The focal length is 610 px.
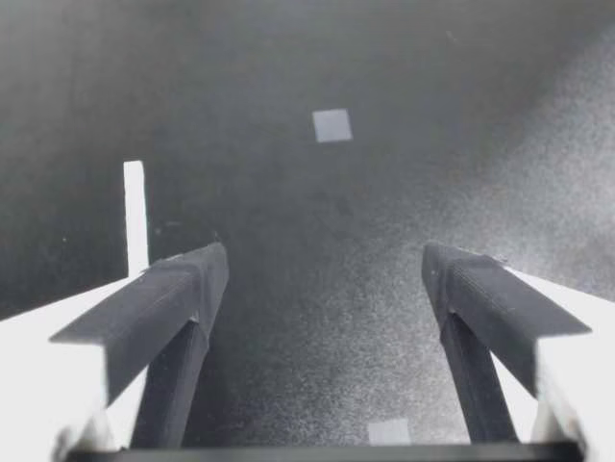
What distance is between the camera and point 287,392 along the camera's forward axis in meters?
0.28

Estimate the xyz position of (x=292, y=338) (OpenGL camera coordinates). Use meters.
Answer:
(-0.016, -0.052, -0.289)

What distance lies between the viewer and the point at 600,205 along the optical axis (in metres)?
0.32

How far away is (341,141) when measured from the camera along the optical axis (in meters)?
0.32

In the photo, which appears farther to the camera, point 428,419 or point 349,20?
point 349,20

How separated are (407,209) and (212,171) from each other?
0.10 meters

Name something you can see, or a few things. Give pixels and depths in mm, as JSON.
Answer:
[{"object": "small grey square", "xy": [331, 126], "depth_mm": 326}, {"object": "white strip", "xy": [134, 216], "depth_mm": 302}]

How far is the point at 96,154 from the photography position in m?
0.31

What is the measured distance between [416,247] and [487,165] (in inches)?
2.43

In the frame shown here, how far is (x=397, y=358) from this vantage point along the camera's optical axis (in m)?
0.29

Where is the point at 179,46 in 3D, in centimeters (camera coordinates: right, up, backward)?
(-8.1, 9.9, -33.5)

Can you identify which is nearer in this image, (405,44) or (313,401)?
(313,401)

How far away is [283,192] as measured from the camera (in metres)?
0.31

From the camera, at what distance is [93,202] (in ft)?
0.99

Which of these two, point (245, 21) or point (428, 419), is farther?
point (245, 21)

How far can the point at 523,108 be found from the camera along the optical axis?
0.34m

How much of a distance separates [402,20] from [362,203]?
11.5 cm

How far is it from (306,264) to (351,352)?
0.05 metres
